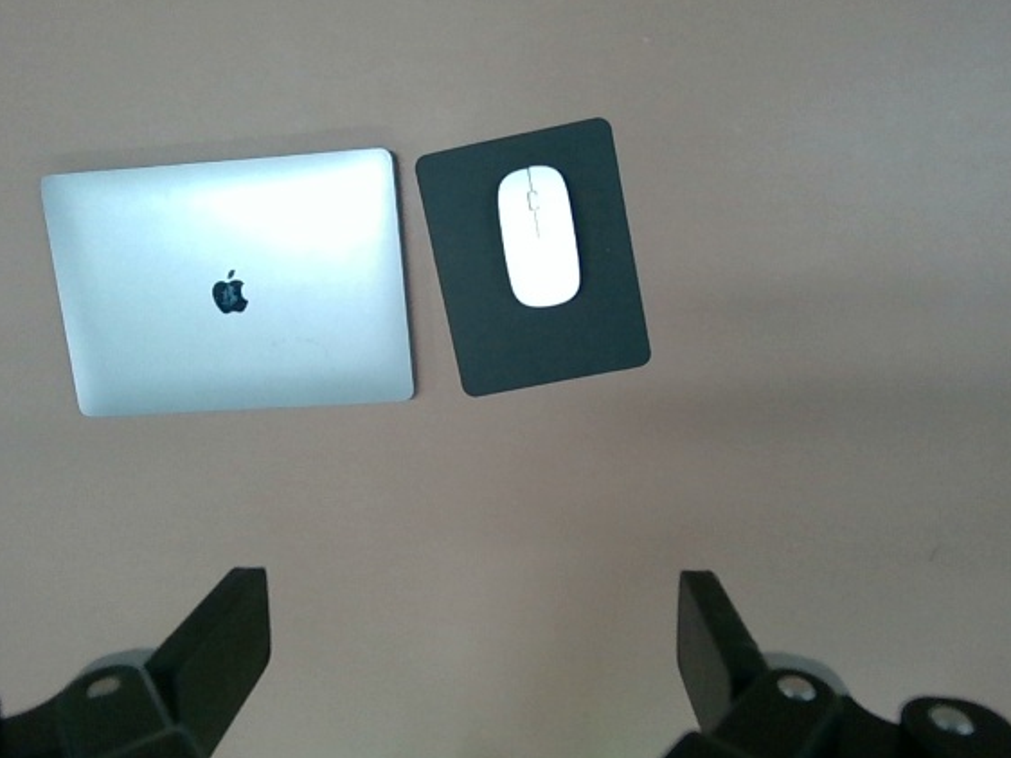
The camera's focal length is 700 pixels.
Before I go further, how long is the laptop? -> Looks like 30.3 centimeters.
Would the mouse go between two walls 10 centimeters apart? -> Yes.
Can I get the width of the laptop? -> Roughly 20.9 centimeters.
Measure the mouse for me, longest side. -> It's about 11.3 centimeters long.
